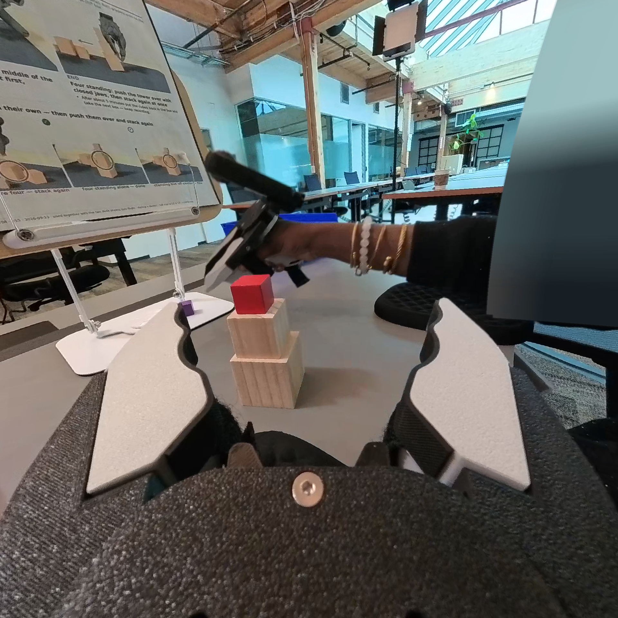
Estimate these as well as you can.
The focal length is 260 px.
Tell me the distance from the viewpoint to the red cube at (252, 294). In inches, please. 7.8 inches.
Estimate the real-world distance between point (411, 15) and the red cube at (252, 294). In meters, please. 2.399 meters.
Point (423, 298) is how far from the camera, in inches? 14.4 inches.
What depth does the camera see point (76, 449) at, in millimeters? 61 millimeters.
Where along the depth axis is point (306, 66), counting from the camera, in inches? 155.5 inches.
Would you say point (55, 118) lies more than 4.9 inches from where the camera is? Yes.
